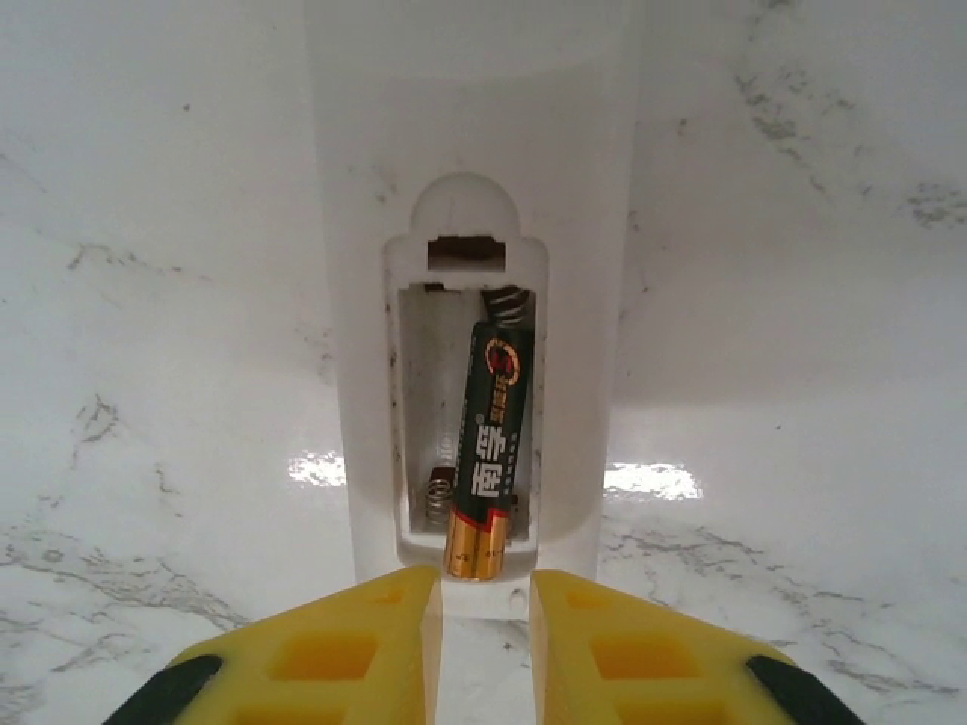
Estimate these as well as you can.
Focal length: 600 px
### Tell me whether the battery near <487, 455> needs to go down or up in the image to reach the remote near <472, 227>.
Up

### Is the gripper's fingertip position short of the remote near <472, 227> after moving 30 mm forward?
No

